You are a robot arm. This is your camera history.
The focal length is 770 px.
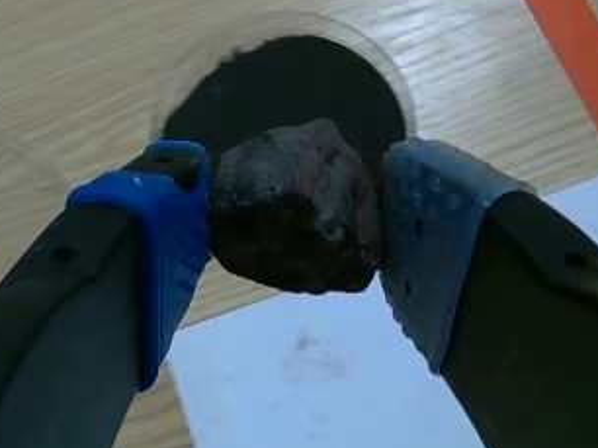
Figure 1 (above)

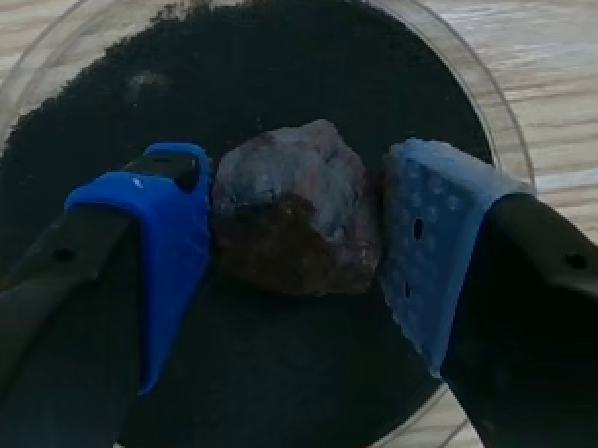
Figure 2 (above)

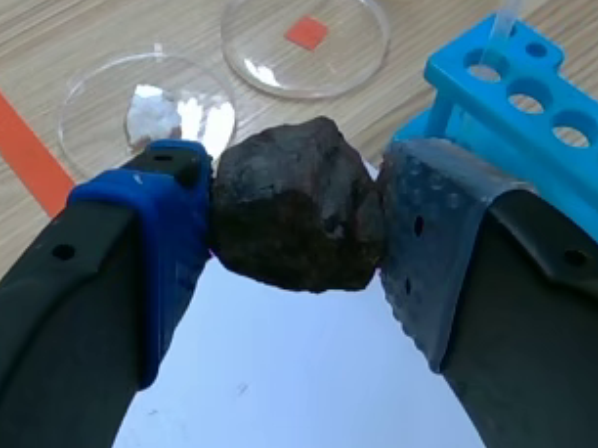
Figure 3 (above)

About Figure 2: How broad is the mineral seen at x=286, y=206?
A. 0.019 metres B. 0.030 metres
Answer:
B. 0.030 metres
